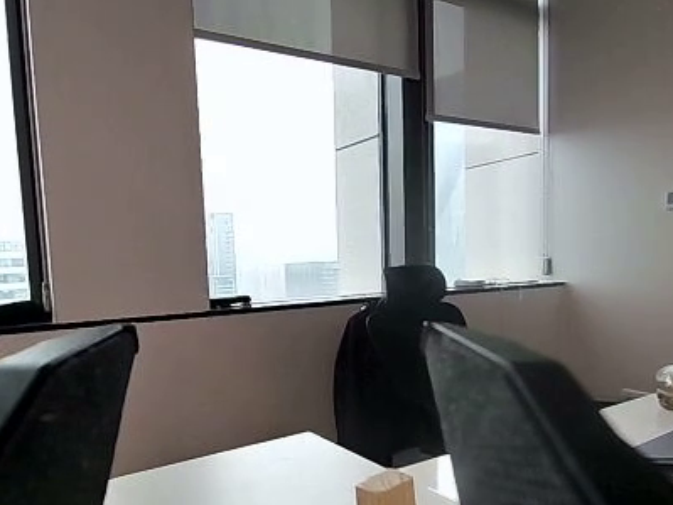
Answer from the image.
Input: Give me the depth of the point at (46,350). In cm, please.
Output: 7.7 cm
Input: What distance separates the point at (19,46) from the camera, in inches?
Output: 56.7 in
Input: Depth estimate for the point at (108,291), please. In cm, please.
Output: 141.3 cm
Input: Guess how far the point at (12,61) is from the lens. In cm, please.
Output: 144.8 cm
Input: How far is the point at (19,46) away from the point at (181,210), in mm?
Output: 619 mm
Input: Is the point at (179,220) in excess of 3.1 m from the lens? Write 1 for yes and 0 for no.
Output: 0
